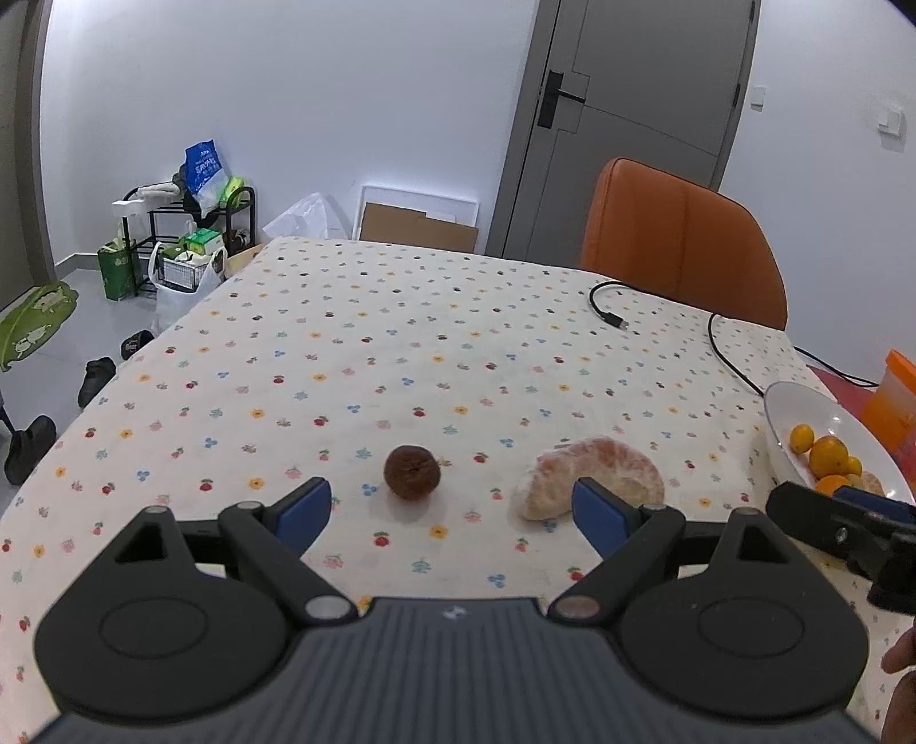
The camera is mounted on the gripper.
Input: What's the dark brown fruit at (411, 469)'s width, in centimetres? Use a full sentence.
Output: The dark brown fruit at (411, 469) is approximately 2.5 cm in width.
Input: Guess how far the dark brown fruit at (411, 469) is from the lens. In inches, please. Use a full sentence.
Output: From the lens, the dark brown fruit at (411, 469) is about 7.3 in away.
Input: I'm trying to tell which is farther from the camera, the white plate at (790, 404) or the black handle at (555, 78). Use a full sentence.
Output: Ranking the white plate at (790, 404) and the black handle at (555, 78) by depth, the farther comes out as the black handle.
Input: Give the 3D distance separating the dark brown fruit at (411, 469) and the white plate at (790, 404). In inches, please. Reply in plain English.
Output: Straight-line distance, the dark brown fruit at (411, 469) to the white plate at (790, 404): 12.6 in.
